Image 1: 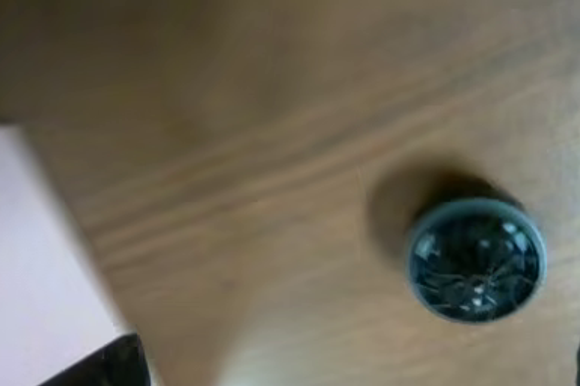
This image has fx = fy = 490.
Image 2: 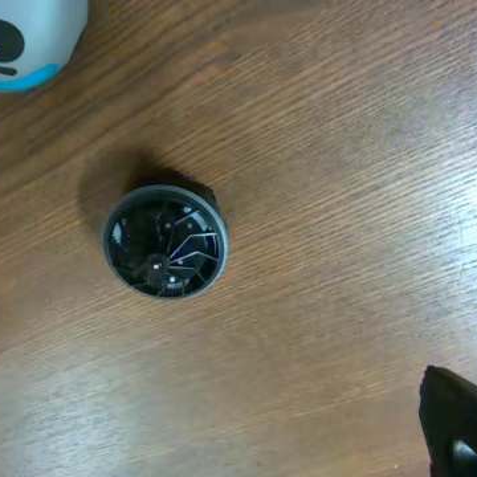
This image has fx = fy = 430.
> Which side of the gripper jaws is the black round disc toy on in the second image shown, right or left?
left
